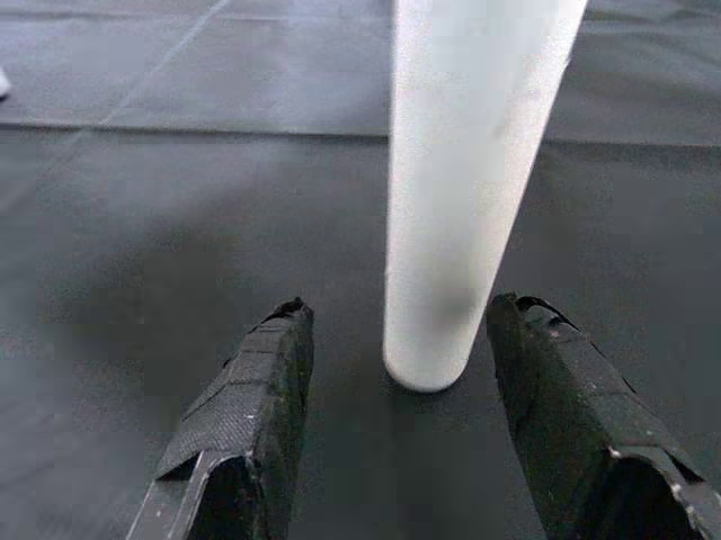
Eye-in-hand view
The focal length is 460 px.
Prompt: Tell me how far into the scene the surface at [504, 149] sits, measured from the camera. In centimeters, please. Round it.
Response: Approximately 9 centimeters.

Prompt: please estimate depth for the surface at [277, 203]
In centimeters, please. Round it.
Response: It's roughly 20 centimeters from the lens.

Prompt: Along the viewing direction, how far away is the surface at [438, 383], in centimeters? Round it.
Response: Approximately 13 centimeters.

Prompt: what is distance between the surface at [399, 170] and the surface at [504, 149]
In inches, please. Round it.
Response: Around 1 inch, point to point.

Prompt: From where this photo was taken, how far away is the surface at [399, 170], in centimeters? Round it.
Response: I'd estimate 10 centimeters.

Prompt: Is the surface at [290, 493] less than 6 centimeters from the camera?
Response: Nope.

